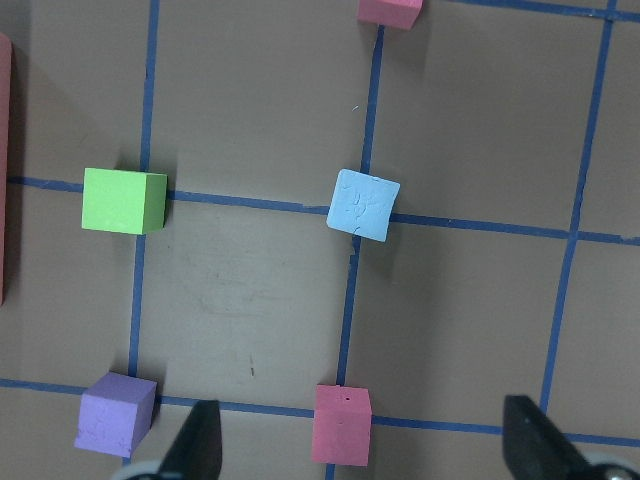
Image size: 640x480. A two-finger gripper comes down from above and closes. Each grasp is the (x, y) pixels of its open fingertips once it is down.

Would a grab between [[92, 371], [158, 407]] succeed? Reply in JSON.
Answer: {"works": true}

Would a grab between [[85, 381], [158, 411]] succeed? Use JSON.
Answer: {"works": true}

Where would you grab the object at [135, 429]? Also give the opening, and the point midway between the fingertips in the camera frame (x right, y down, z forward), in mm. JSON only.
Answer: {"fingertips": [[79, 403], [158, 417]], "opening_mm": 90, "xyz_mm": [-227, 188, 517]}

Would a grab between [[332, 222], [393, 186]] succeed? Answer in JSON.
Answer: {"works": false, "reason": "too_narrow"}

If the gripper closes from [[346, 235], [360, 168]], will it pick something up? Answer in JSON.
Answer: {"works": true}

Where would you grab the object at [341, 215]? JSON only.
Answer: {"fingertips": [[322, 193], [396, 213]]}

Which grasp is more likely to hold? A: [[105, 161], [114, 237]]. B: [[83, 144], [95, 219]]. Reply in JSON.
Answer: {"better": "A", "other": "finger_hits_object"}

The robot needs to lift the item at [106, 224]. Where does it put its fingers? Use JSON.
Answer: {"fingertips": [[106, 234], [149, 163]]}

